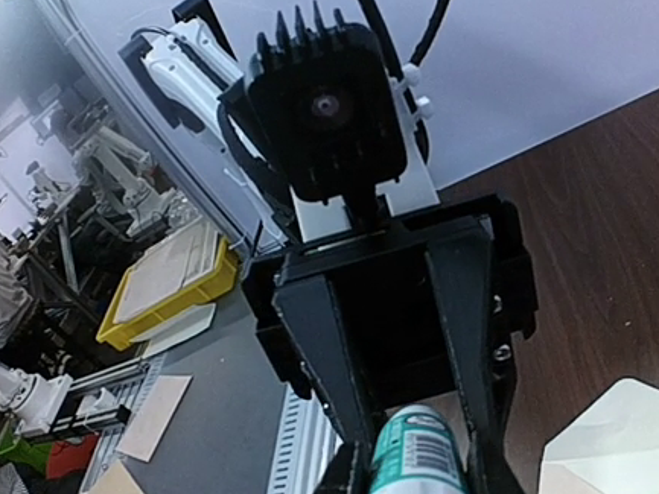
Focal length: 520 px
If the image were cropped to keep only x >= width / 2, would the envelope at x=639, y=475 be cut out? No
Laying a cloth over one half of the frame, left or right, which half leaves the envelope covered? Right
